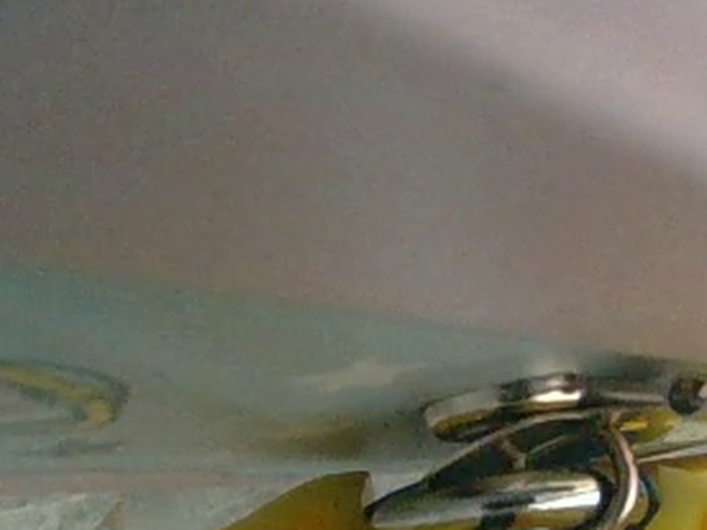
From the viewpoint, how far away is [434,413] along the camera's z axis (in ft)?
0.286

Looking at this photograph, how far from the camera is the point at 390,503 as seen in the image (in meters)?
0.079

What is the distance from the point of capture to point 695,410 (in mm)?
94

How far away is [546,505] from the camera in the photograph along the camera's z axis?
0.076m

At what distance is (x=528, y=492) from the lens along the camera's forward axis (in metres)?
0.077

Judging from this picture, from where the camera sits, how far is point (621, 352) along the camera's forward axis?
82mm

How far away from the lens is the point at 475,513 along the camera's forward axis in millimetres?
76

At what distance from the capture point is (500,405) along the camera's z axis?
83 millimetres
